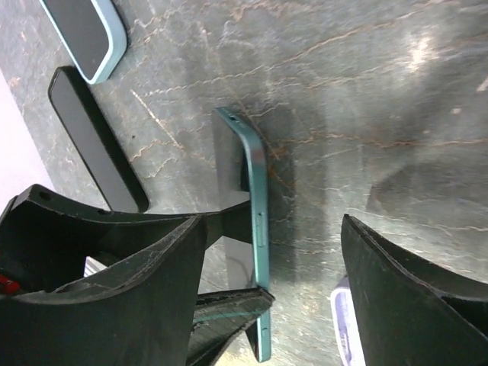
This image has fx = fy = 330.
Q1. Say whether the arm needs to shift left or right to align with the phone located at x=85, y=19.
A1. left

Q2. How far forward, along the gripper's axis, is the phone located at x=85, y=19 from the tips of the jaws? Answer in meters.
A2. 0.155

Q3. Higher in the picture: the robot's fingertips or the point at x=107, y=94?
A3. the point at x=107, y=94

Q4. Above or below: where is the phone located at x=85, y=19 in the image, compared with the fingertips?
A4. above

